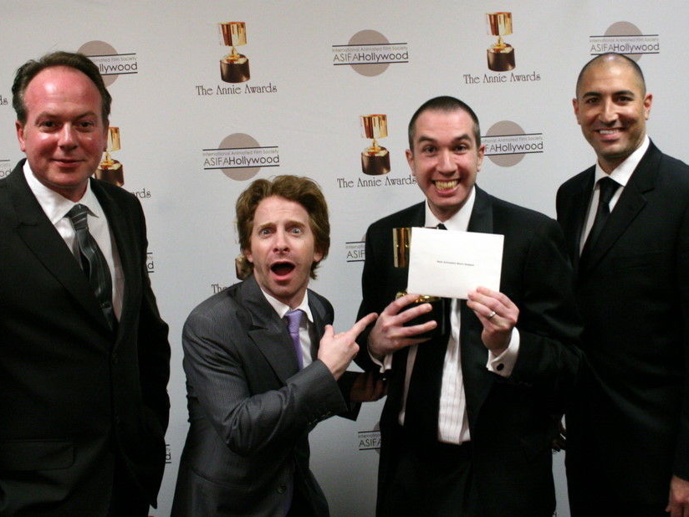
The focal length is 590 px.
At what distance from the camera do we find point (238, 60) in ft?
9.01

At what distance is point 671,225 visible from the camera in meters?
1.84

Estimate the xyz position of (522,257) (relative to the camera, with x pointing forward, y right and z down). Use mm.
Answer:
(1780, 538, -4)

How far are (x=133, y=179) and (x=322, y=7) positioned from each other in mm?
1188

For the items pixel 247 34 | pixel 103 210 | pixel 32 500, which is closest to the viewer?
pixel 32 500

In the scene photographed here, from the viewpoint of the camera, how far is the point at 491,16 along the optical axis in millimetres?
2795

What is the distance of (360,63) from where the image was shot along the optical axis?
2.77 metres

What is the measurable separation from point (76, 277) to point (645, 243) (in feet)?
5.59

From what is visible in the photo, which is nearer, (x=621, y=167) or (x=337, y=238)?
(x=621, y=167)

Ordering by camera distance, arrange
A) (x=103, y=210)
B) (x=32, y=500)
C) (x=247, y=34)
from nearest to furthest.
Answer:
(x=32, y=500), (x=103, y=210), (x=247, y=34)

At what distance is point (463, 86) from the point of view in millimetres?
2803

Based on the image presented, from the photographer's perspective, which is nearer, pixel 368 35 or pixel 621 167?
pixel 621 167

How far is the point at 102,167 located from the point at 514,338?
203 cm

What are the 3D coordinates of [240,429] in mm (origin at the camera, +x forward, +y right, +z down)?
(1680, -295, 486)

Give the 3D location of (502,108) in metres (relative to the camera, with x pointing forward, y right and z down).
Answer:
(2.83, 0.76, -0.72)

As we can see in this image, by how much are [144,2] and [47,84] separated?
4.13 ft

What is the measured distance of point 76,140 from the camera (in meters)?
1.66

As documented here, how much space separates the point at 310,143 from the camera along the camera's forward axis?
9.14 feet

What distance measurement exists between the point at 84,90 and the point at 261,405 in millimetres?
1032

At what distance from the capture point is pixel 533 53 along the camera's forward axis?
2.82 metres

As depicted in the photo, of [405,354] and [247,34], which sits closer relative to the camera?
[405,354]

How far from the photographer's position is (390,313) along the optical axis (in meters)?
1.75

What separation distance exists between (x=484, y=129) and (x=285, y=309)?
148 centimetres
